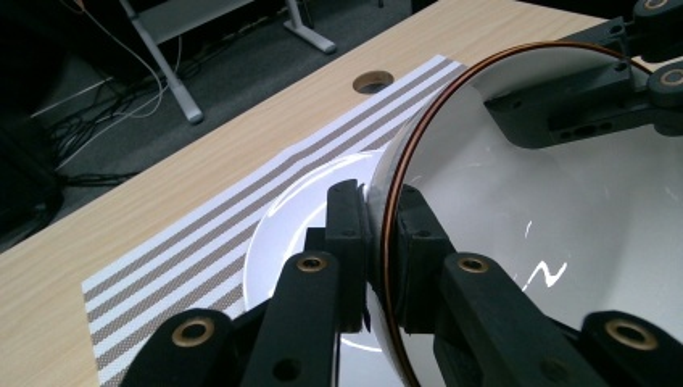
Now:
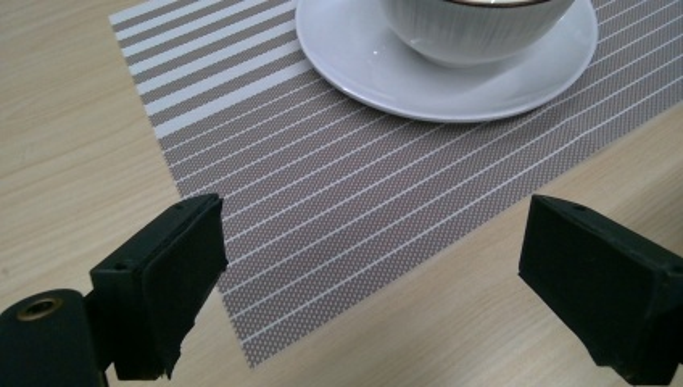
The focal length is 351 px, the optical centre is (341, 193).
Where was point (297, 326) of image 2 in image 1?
out of view
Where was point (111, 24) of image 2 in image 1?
[83, 293]
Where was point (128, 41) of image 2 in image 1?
[95, 312]
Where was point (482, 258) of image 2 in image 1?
out of view
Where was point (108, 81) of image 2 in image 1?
[72, 369]
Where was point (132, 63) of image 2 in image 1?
[96, 342]
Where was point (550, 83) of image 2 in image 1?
hidden
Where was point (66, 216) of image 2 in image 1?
out of view
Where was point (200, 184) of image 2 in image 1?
out of view
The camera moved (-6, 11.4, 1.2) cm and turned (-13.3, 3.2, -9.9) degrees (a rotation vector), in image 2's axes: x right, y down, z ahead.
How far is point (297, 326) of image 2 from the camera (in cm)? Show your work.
Match in image 1: out of view, so can't triangulate
Estimated depth ~ 16.6 cm
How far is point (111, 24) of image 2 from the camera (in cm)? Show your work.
Match in image 1: (83, 293)
Lens distortion: small
Corrected for the turn = (83, 293) rotated by (13.3, -3.2, 9.9) degrees = (52, 164)
Shift in y = 164 - 24 = 140 px
Pixels from centre = 164 - 193 = -29 px
Depth = (focal length * move down - pixels from centre * move ahead) / shift = (351 * 11.4 - (-29) * 1.2) / 140 = (4001.4 - (-34.8)) / 140 = 4036.2 / 140 = 28.8 cm
